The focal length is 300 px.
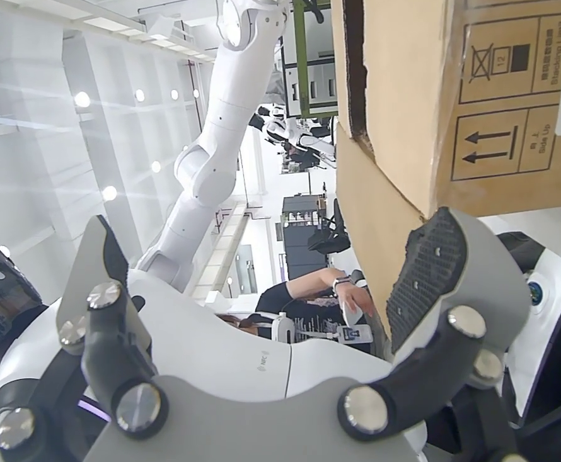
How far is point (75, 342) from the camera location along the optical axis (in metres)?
0.079

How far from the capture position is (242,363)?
0.473 meters

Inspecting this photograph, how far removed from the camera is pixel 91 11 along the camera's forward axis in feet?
12.663

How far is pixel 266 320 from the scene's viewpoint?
3.876 feet

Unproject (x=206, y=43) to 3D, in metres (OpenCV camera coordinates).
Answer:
(-1.771, -4.433, 6.562)

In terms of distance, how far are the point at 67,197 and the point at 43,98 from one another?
4.827ft

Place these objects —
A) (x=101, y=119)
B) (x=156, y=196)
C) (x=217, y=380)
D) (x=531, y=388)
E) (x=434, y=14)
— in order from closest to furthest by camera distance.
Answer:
(x=434, y=14) → (x=217, y=380) → (x=531, y=388) → (x=101, y=119) → (x=156, y=196)

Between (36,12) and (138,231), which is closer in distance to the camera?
(36,12)

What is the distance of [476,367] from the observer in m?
0.074

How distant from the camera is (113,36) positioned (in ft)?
15.127

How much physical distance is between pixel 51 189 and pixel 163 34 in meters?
3.559

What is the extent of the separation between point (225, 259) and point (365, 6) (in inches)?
270.28

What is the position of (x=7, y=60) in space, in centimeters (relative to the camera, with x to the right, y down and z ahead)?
(-361.0, -222.7, 341.3)

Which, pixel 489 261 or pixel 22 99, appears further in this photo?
pixel 22 99

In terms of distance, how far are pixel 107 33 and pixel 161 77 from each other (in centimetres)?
150.9

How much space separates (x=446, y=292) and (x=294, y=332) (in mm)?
1130

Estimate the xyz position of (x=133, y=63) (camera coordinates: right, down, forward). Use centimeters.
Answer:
(-279.2, -316.1, 520.8)

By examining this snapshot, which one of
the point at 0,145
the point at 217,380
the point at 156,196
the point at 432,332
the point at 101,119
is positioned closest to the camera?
the point at 432,332

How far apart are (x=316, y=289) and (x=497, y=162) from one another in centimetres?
109.6

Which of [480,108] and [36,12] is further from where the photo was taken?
[36,12]

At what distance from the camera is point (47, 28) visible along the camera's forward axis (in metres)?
3.778

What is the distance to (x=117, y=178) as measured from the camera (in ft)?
16.641

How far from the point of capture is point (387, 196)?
230 millimetres
